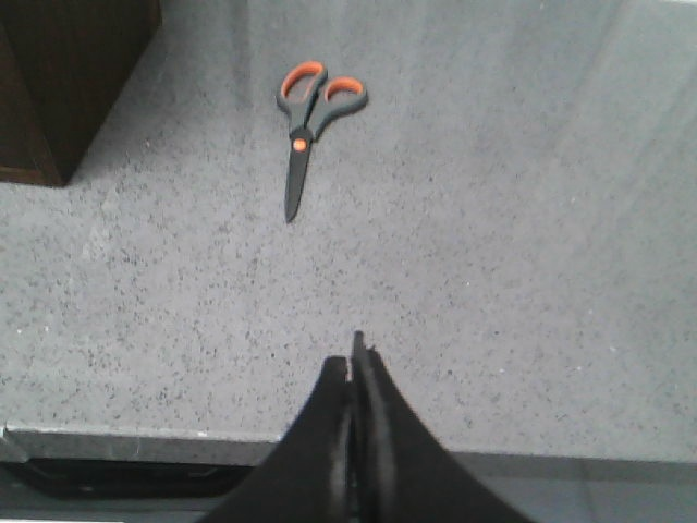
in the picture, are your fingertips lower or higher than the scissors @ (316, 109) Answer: The fingertips are lower in the picture.
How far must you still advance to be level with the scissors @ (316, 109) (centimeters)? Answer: Around 37.5 centimeters to go.
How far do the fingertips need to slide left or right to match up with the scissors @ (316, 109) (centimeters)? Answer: Around 3.1 centimeters left.
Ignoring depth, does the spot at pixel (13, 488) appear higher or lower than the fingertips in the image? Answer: In the image, the spot at pixel (13, 488) appears lower than the fingertips.
